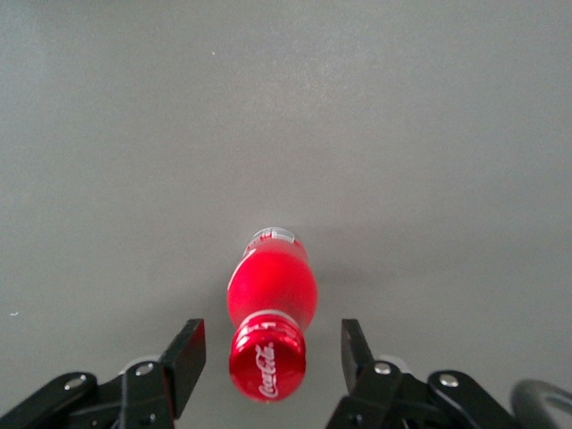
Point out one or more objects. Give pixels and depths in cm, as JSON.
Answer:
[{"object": "bottle", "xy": [270, 320], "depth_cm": 12.3}]

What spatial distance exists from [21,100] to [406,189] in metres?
0.333

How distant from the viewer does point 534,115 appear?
11.94 inches

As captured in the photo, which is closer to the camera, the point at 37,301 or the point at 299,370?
the point at 299,370

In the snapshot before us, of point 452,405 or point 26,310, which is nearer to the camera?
point 452,405

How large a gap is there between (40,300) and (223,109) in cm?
22.9

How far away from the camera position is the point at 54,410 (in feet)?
0.292

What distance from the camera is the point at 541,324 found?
12.65 inches

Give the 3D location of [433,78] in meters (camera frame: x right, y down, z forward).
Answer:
(0.125, -0.119, 0.296)

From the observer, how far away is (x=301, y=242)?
0.303 metres

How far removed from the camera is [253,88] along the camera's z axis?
29.0 centimetres

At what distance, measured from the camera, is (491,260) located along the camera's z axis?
0.313 m

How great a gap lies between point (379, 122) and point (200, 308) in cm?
22.6

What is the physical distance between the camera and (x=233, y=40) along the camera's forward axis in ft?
0.937

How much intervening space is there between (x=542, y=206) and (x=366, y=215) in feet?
0.534

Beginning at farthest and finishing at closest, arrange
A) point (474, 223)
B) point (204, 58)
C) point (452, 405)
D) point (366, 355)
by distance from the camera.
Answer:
point (474, 223)
point (204, 58)
point (366, 355)
point (452, 405)

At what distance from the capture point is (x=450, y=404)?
86 mm

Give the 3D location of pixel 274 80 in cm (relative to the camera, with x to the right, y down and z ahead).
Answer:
(-1.3, -11.3, 29.0)
